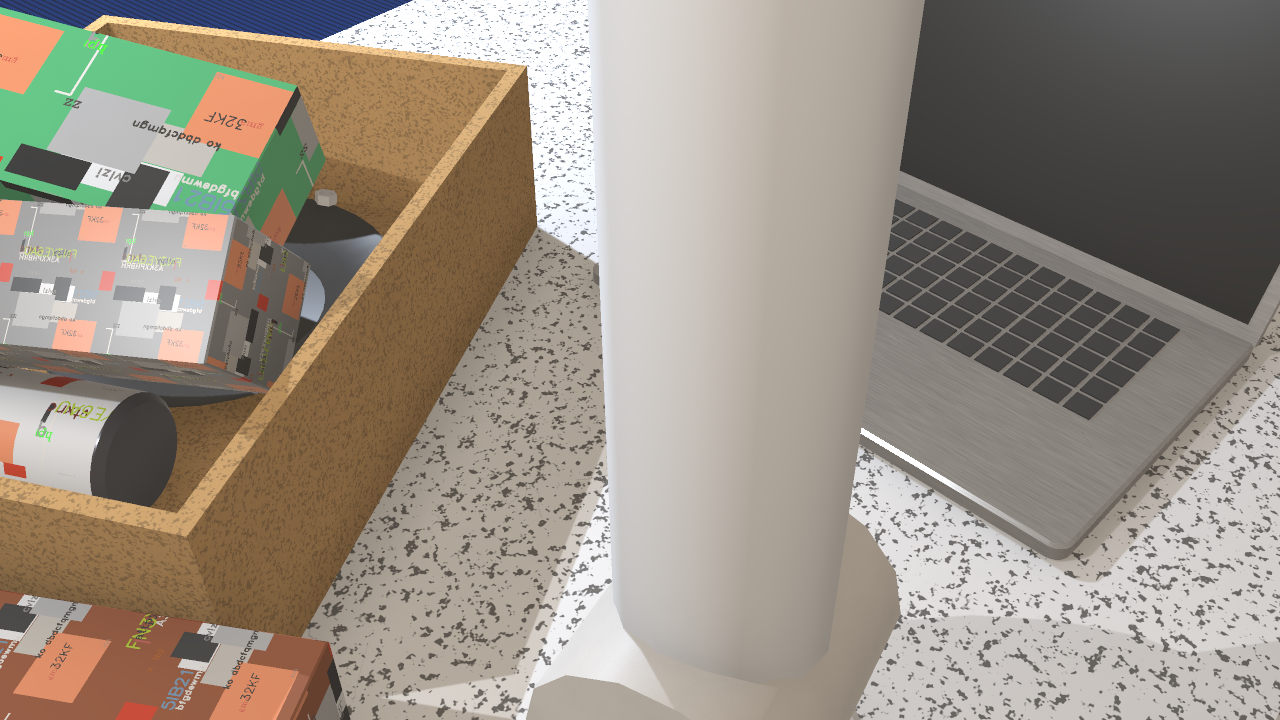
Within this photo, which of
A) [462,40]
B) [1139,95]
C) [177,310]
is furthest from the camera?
[462,40]

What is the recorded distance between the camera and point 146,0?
2942mm

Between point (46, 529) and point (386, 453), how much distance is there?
0.184 m

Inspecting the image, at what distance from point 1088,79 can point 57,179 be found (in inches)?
23.35

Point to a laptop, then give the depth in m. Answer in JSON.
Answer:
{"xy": [1073, 248], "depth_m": 0.754}

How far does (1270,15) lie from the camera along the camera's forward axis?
659mm

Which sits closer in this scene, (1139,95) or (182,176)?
(182,176)

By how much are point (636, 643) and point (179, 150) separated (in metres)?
0.358

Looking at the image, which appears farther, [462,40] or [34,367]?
[462,40]

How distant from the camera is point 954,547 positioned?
0.587 metres

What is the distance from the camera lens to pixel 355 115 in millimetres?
775

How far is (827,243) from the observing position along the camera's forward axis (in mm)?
264

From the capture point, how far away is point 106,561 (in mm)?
459

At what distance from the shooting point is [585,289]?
2.467 ft

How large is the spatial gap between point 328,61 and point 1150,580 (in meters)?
0.572

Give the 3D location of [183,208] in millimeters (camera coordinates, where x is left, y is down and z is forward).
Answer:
(219, -73, 558)

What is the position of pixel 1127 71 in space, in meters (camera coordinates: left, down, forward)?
(-0.299, -0.177, 0.714)

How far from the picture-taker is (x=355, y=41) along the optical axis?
3.380ft
